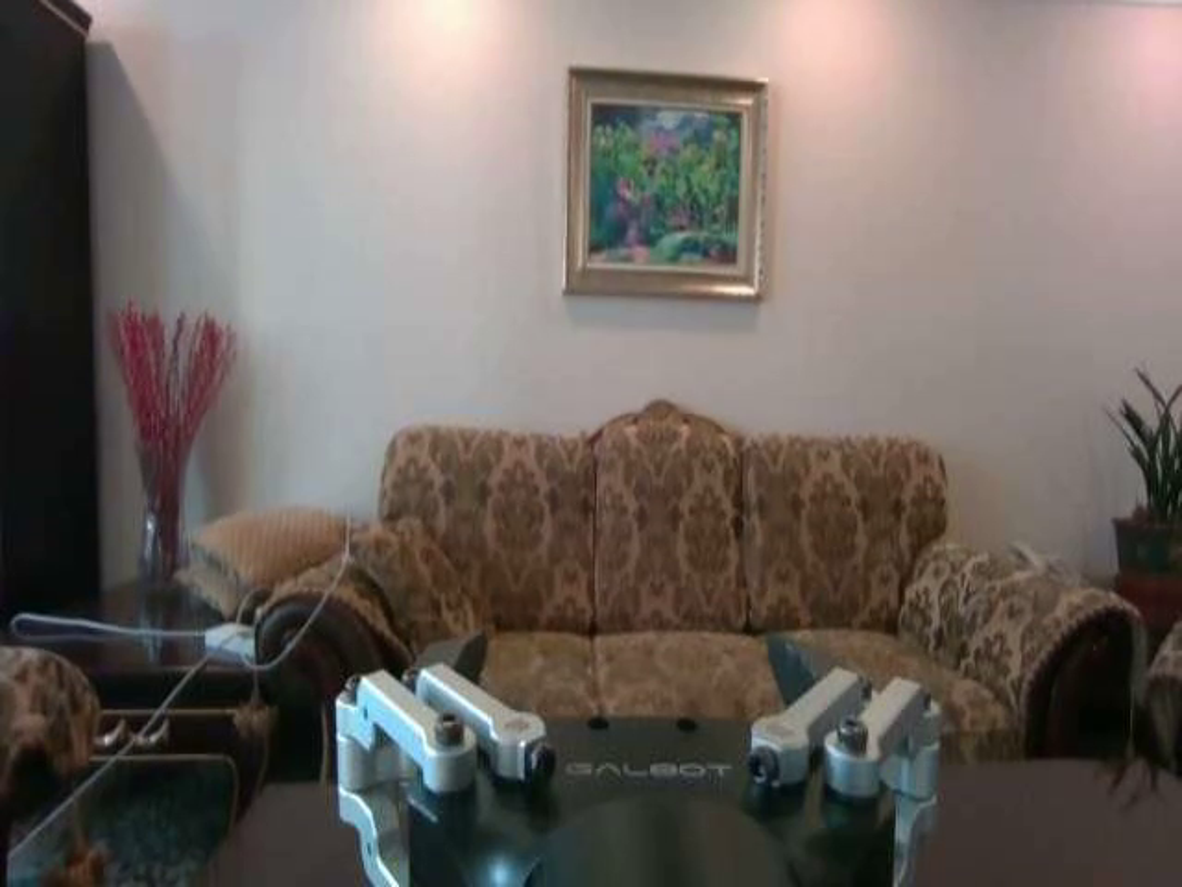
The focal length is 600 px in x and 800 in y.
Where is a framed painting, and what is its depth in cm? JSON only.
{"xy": [665, 180], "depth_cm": 234.6}
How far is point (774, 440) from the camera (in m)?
2.149
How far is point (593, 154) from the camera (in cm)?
232.4
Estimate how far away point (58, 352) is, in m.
2.098
